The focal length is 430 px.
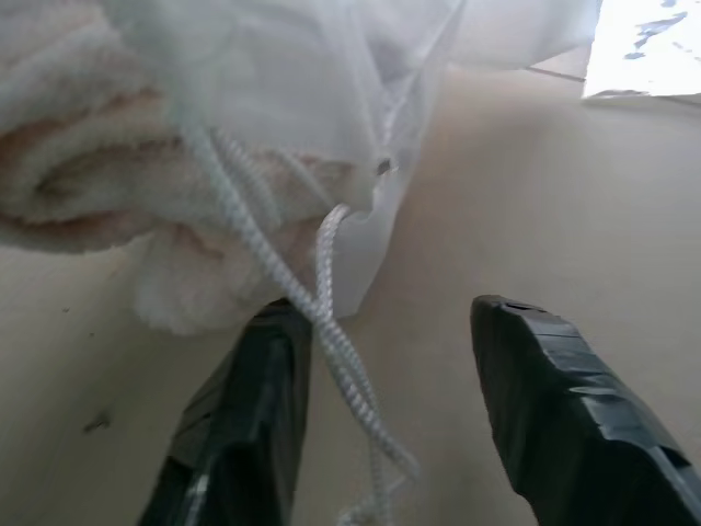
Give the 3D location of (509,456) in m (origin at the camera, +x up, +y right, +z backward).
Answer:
(-0.032, 0.030, -0.074)

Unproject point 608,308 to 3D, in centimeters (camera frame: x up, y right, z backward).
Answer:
(-1.0, 7.8, -12.3)

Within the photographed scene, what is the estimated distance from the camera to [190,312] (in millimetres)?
108

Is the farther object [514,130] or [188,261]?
[514,130]

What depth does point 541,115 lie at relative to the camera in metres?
0.186

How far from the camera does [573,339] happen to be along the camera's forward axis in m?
0.071

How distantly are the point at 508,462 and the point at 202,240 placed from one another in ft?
0.245

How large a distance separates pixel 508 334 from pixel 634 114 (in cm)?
15.5

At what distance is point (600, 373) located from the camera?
6.4 cm

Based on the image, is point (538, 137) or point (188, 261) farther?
point (538, 137)

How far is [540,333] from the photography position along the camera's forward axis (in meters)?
0.072

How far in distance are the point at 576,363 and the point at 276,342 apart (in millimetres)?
46

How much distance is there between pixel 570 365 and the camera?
65 millimetres

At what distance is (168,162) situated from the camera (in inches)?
2.95

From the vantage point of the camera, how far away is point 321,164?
88 mm

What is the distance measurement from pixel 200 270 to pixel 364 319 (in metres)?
0.048

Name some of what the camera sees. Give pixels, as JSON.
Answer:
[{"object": "towel", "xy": [100, 197]}, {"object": "white cord", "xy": [330, 341]}]
